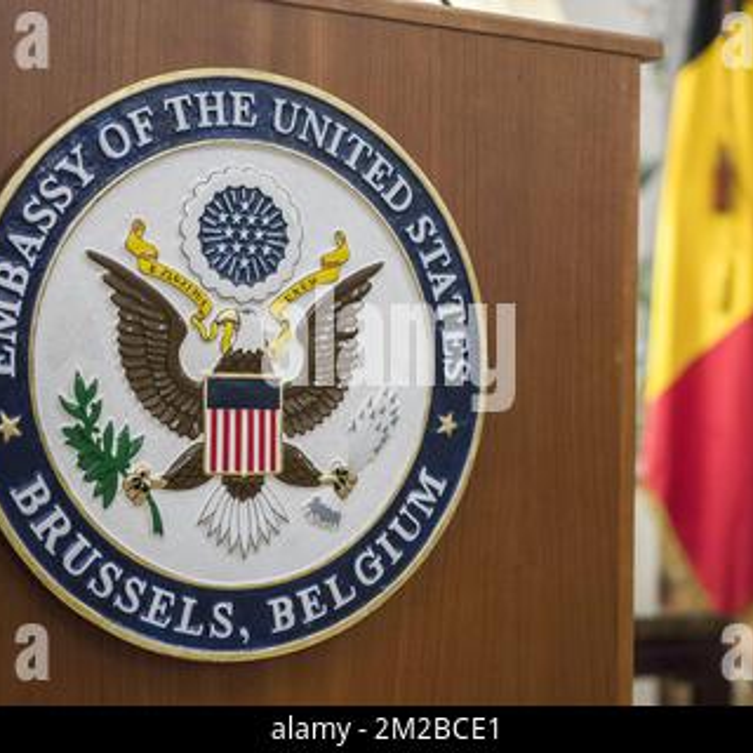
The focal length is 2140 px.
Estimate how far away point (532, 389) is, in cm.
143.2
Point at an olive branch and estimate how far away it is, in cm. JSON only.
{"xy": [102, 445], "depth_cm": 129.5}
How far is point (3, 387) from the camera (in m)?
1.270
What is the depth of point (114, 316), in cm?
129.9
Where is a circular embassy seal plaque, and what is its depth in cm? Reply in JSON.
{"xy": [220, 363], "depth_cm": 132.8}
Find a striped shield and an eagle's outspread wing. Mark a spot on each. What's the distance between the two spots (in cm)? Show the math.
Striped shield: at (243, 424), depth ~ 132.8 cm
Eagle's outspread wing: at (154, 349), depth ~ 131.1 cm
Gap in the image plane ~ 7.1 cm
Depth gap = 132.8 - 131.1 = 1.7 cm
Straight-line distance = sqrt(gap in the image plane**2 + depth gap**2) = sqrt(7.1**2 + 1.7**2) = 7.3 cm
